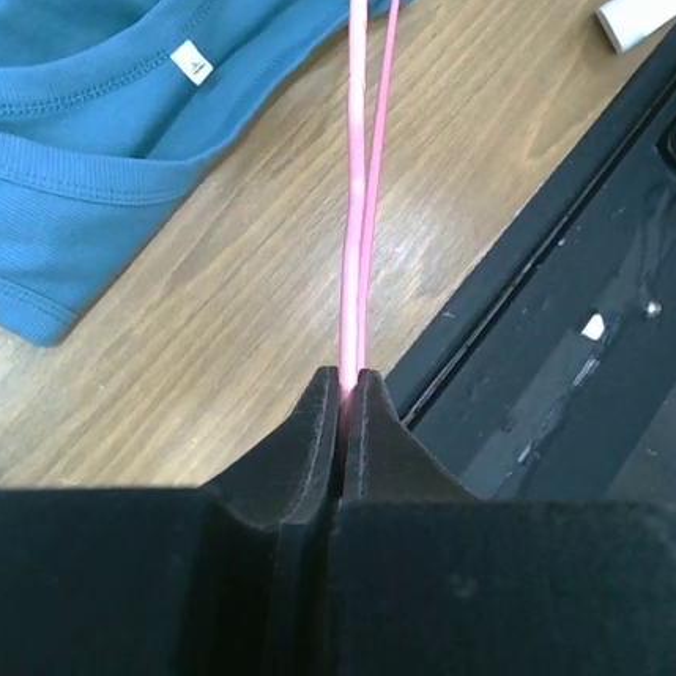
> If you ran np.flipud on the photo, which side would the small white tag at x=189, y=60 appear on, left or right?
left
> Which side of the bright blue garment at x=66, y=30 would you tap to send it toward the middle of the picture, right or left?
left
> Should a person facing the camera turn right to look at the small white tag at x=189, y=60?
yes
